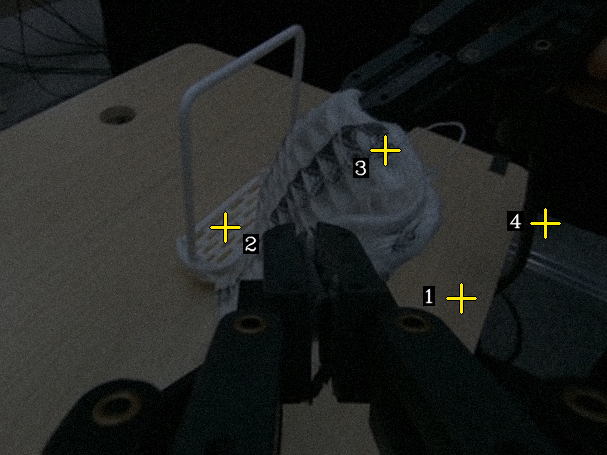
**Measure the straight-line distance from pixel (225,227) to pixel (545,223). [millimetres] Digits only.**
1338

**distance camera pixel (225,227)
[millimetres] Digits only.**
416

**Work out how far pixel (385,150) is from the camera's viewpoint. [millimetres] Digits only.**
124

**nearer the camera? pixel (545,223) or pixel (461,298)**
pixel (461,298)

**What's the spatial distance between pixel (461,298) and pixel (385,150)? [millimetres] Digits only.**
324

